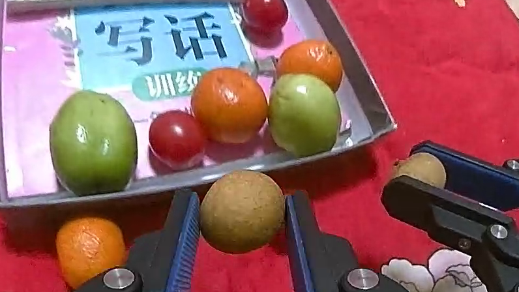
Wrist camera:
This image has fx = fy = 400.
Question: Ignore everything else; how wide is the red tomato near column 175, row 133 (centimeters)? Digits only.
Answer: 2.8

Question: Compare the grey cardboard tray near column 306, row 0 with the small brown fruit near column 240, row 212: which one is closer to the camera?
Answer: small brown fruit

Question: Where along the depth axis is the red tomato near column 175, row 133, counting from the camera (centimeters)? Digits only.
Answer: 19.7

